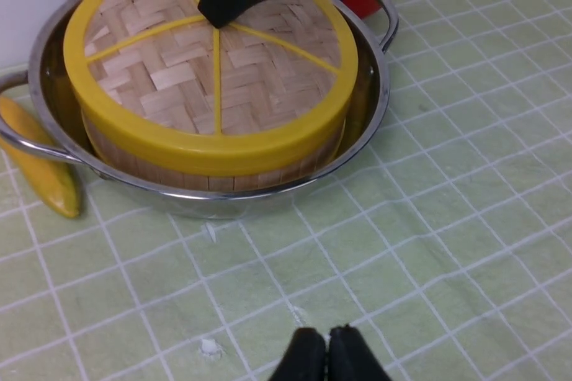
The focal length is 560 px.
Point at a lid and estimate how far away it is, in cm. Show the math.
Location: (221, 101)
Edges: (74, 87), (353, 87)
Span in the image = 353 - 74 = 279 px
True span ~ 19.9 cm
Distance from the camera = focal length * true span / span in the image = 560 * 19.9 / 279 = 39.9 cm
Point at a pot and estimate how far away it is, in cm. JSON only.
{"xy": [187, 202], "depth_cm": 37.6}
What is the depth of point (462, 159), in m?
0.521
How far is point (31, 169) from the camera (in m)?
0.413
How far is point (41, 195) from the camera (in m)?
0.413
